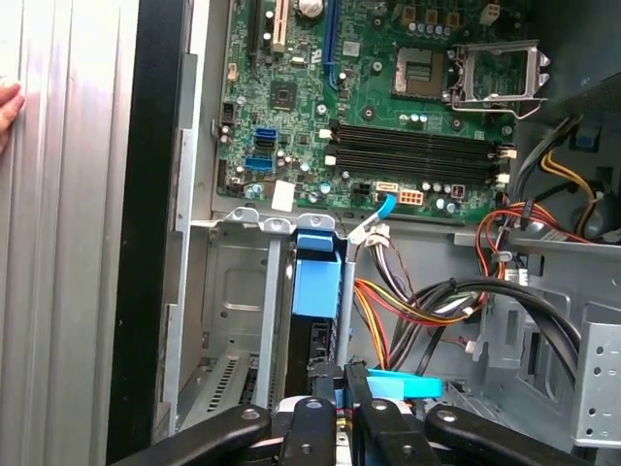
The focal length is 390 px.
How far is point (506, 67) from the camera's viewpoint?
0.32 meters

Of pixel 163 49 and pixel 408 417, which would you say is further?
pixel 163 49

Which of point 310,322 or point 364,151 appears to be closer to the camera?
point 310,322

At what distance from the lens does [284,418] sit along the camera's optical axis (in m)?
0.11

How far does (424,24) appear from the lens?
1.036 feet

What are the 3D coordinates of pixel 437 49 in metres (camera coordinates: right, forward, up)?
(0.106, 0.318, 0.157)

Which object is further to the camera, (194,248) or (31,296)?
(31,296)

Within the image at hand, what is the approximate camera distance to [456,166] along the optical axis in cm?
31.8

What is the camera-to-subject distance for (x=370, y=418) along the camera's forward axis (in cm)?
10.5

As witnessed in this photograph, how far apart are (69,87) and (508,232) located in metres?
0.39

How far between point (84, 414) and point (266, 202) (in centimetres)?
24.7

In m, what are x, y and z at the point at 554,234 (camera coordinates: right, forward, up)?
(0.188, 0.293, 0.003)

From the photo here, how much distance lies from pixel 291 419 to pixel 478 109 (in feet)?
0.98

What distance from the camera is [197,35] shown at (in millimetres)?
163

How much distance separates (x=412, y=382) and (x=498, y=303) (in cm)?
14.7

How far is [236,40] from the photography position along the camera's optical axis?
1.022ft

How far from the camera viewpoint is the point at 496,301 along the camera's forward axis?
11.29 inches

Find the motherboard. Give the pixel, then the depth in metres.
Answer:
[388, 108], 0.319 metres

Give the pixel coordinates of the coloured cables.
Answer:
(388, 311)
